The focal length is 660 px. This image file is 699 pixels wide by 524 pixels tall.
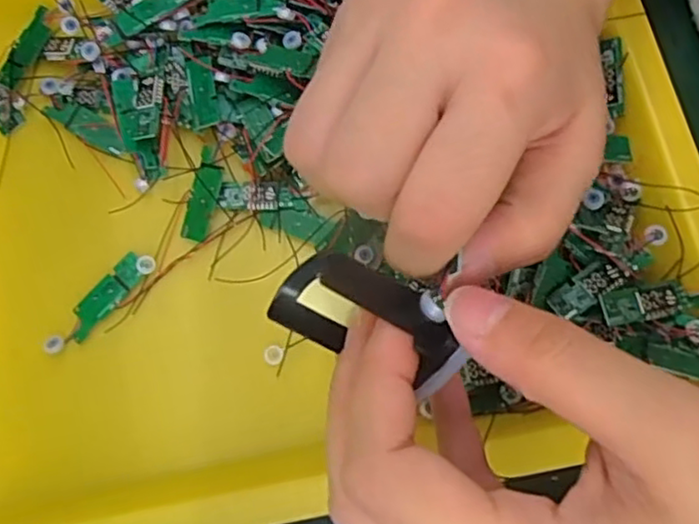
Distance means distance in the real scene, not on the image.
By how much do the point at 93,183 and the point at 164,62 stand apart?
0.206 ft

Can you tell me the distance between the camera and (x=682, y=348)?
0.824 ft

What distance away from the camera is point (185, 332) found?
276 mm

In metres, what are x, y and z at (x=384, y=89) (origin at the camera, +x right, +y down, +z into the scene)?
(0.008, -0.039, 0.146)

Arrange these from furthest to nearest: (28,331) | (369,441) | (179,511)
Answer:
1. (28,331)
2. (179,511)
3. (369,441)

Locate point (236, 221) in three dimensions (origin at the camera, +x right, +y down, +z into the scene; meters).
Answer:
(-0.050, -0.018, 0.285)

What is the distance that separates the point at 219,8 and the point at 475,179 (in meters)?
0.19

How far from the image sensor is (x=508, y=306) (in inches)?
5.87

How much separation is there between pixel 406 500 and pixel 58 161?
9.18 inches

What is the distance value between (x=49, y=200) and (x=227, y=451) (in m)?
0.14

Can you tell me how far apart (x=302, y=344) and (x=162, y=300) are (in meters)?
0.06

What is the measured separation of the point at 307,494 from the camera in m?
0.24

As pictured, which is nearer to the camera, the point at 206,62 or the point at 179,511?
the point at 179,511

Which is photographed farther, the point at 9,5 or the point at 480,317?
the point at 9,5

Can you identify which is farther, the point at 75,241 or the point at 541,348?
the point at 75,241

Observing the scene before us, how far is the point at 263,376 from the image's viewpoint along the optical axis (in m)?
0.27

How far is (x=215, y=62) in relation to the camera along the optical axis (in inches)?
11.18

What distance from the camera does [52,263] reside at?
0.28 meters

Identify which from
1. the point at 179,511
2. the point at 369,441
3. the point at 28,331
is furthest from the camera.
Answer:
the point at 28,331

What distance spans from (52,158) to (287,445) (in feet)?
0.54

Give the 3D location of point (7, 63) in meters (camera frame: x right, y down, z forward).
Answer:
(-0.160, -0.093, 0.299)

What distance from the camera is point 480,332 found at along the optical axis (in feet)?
0.48

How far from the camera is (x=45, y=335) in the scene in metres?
0.27
